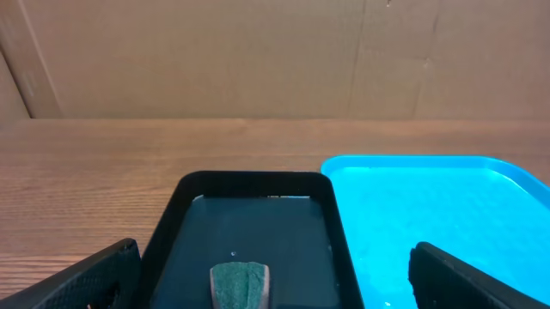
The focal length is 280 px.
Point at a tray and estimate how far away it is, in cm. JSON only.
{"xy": [462, 202], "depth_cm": 36.4}
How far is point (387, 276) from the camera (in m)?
0.270
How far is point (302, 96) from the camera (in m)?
0.601
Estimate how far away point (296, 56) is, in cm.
56.1
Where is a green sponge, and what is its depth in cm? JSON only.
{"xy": [239, 279], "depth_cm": 23.8}
